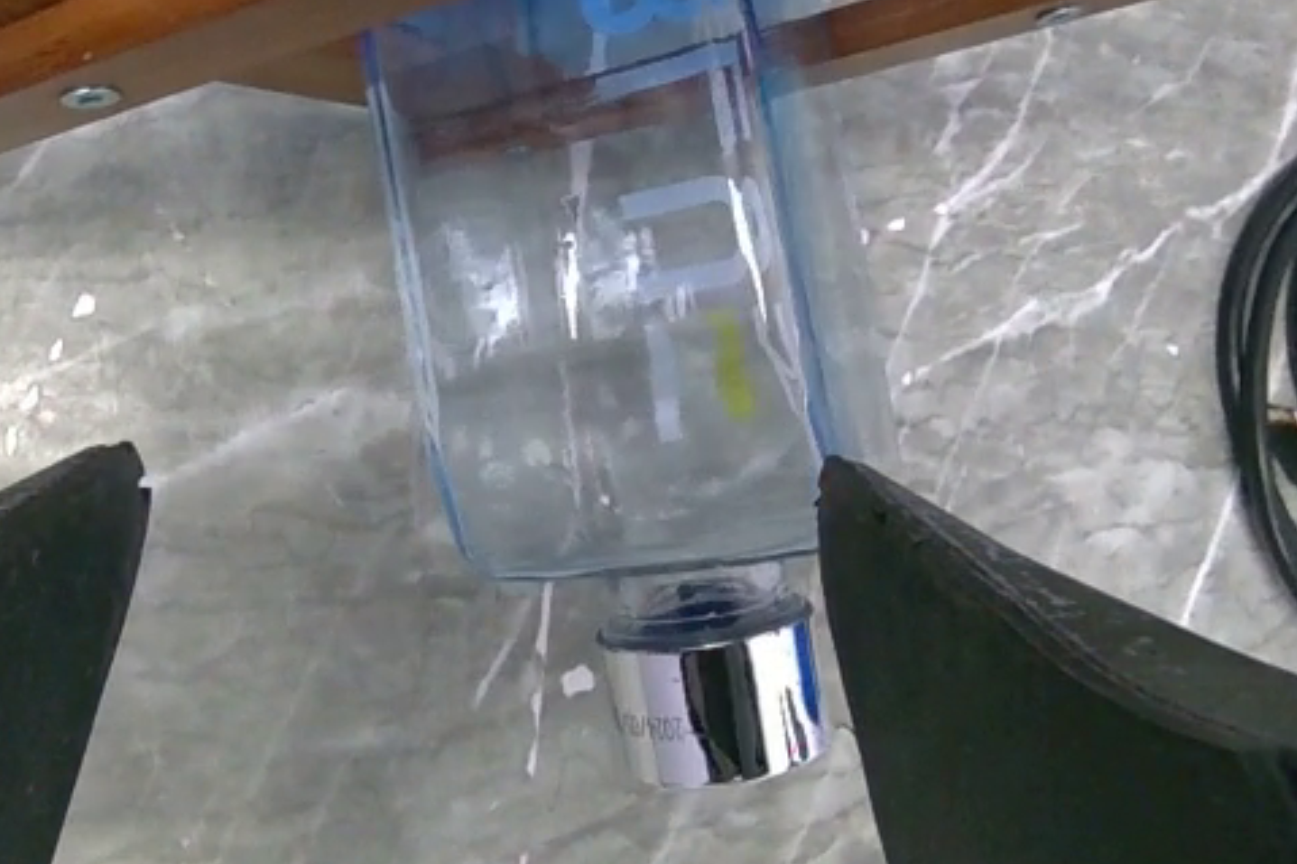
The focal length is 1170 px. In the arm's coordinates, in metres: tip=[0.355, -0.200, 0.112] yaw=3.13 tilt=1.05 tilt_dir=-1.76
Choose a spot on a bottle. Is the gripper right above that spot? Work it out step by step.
Bottle: at (618, 201)
Spot straight below the gripper: (428, 483)
Offset right in the picture: about 0.020 m
Offset up in the picture: about 0.038 m
Picture right, in the arm's axes = (cos(yaw), sin(yaw)) = (cos(3.13), sin(3.13)) = (-1.000, 0.012)
Picture up, in the arm's axes = (-sin(yaw), cos(yaw)) = (-0.012, -1.000)
Move = offset right * picture right + offset up * picture up = 0.020 * (-1.000, 0.012) + 0.038 * (-0.012, -1.000) = (-0.020, -0.038) m
New position = tip + move = (0.355, -0.200) + (-0.020, -0.038) = (0.335, -0.238) m
Length of the move = sqrt((-0.020)^2 + (-0.038)^2) = 0.043 m
Lined up (within 0.02 m)? 0.043 >= 0.02, so no
